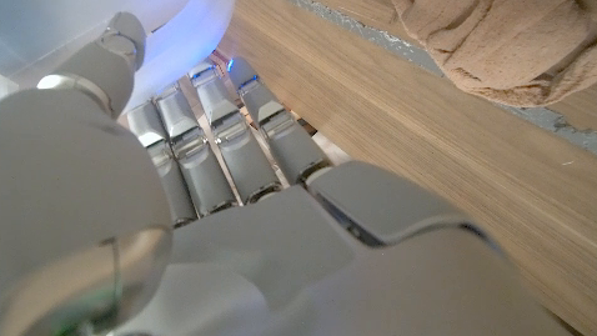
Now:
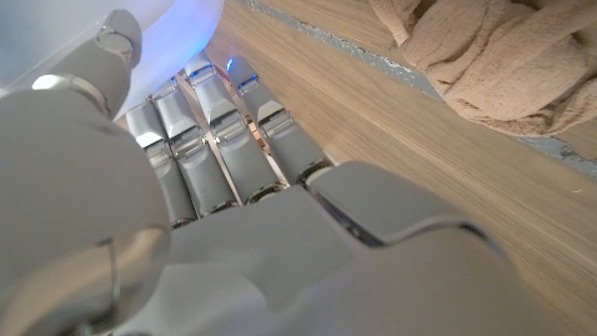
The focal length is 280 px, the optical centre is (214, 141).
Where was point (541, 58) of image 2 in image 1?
[543, 22]
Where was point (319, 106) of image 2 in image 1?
[316, 85]
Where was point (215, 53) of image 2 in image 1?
hidden
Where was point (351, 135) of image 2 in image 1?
[347, 114]
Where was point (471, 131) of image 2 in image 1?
[467, 106]
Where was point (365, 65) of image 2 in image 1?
[364, 40]
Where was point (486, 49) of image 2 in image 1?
[488, 14]
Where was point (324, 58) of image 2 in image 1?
[322, 34]
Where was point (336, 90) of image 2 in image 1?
[334, 68]
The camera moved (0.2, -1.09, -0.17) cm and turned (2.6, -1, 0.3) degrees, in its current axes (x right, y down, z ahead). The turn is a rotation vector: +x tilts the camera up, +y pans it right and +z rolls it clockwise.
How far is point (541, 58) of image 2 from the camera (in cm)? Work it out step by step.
In image 1: (543, 22)
Lens distortion: small, but non-square pixels can throw off triangulation
Estimated depth ≈ 14.6 cm
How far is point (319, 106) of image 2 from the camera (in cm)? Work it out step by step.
In image 1: (316, 85)
Lens distortion: small
With the camera's turn undone = (316, 85) rotated by (-2.6, 1, -0.3) degrees = (320, 97)
Disparity in y = 97 - 106 = -9 px, too small to triangulate
Estimated depth ≈ 44.5 cm
